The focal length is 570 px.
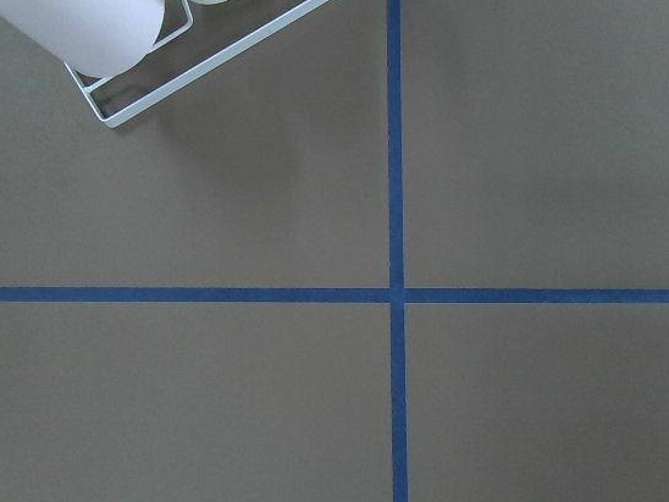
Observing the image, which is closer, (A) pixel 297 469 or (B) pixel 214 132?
(A) pixel 297 469

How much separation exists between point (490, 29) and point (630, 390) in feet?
0.885

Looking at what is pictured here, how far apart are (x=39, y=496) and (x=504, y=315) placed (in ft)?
1.102

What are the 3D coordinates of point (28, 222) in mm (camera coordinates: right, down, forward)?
(-216, -20, 400)

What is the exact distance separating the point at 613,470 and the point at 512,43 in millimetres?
303

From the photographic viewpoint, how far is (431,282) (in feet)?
1.284

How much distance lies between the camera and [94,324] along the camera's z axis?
39.1 centimetres

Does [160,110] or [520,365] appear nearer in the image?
[520,365]

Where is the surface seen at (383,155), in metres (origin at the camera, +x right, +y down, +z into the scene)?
(0.035, -0.067, 0.402)

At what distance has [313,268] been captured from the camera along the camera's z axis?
394 millimetres

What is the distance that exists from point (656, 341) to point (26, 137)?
463mm

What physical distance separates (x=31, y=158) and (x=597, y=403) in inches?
16.88

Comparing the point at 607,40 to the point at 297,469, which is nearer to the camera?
the point at 297,469

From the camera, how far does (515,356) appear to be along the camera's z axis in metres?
0.385

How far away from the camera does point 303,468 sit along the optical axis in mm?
378

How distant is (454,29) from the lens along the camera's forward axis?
412 mm

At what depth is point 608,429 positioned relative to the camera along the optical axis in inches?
14.88

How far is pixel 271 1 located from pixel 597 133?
0.253 meters

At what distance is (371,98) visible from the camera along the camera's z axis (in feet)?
1.336

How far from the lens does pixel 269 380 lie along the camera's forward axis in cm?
38.5

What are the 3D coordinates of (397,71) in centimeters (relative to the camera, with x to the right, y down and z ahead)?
(4.5, -12.9, 40.9)
